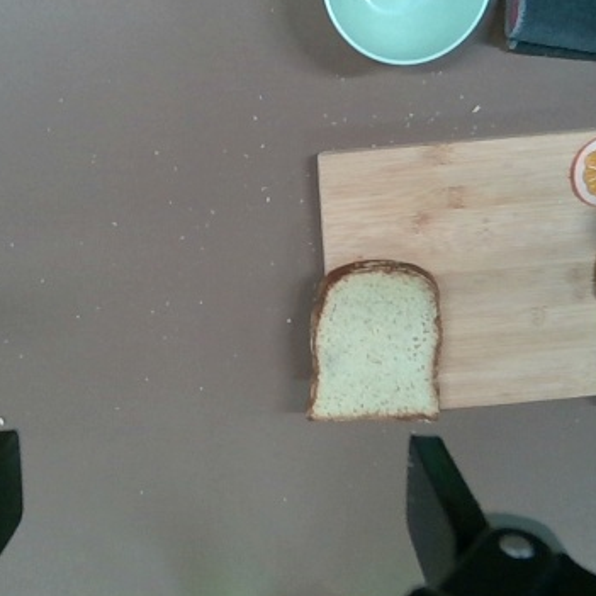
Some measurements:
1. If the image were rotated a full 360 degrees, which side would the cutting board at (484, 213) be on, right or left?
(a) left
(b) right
b
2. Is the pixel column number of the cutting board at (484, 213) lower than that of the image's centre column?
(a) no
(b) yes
a
